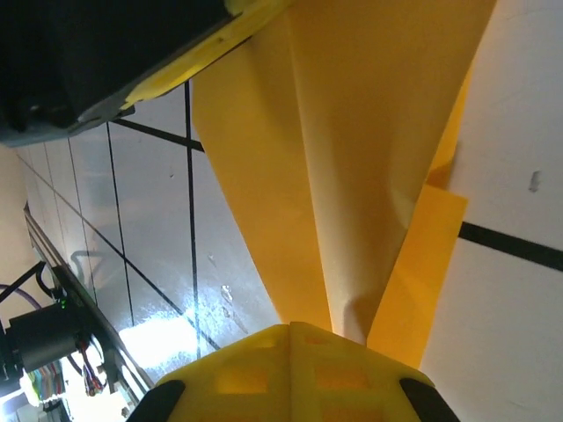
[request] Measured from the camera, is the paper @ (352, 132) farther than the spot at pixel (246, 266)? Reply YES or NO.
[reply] NO
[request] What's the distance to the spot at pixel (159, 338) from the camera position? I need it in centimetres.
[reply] 23.6 centimetres
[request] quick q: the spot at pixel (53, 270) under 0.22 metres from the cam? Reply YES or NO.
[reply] NO
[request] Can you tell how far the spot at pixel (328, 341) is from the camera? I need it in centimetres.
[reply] 7.8 centimetres
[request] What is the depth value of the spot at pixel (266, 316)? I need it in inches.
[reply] 5.4 inches
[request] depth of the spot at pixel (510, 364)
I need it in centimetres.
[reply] 7.4 centimetres
